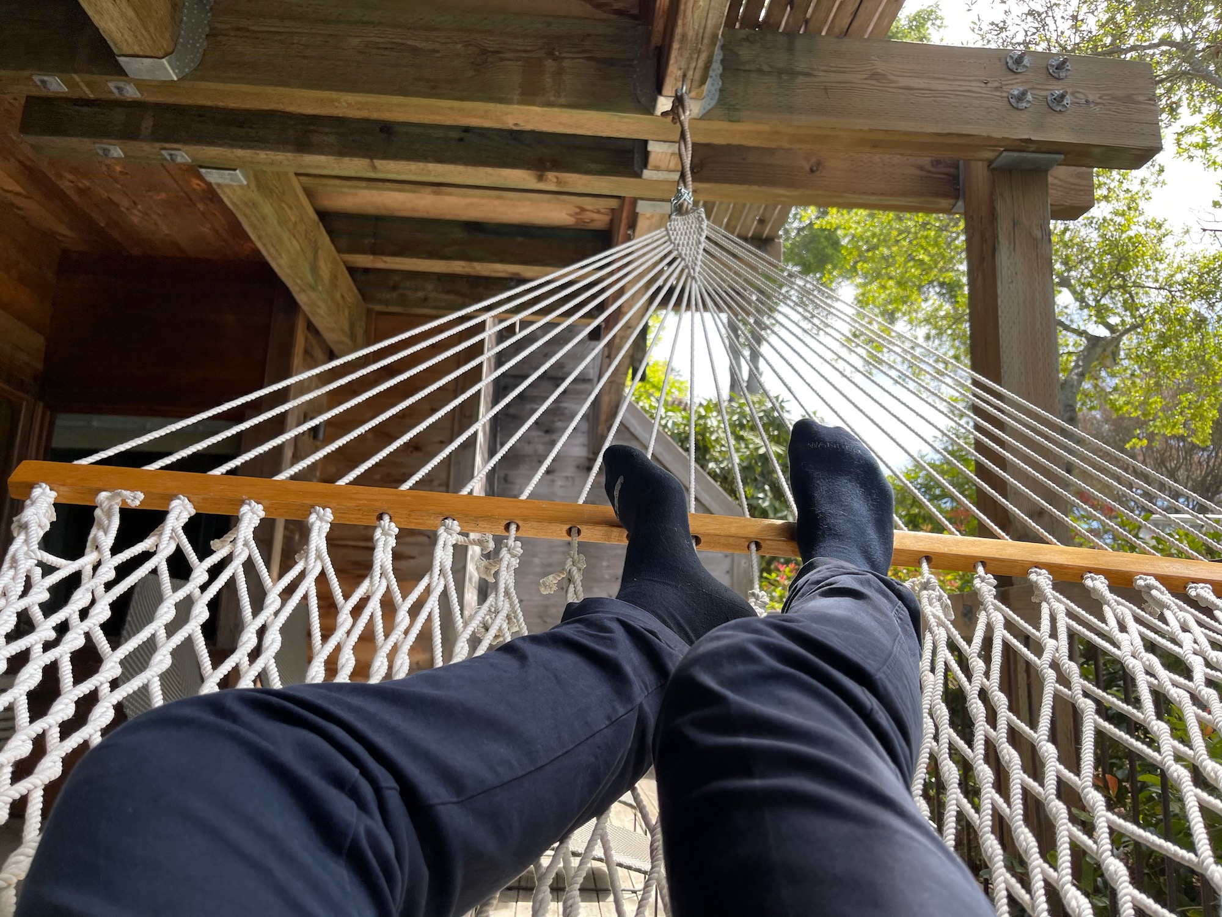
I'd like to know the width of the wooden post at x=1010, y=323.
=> 0.22 metres
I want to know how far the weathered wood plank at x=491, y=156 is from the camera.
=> 3.34 metres
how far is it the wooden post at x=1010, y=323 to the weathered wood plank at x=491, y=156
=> 1.49 metres
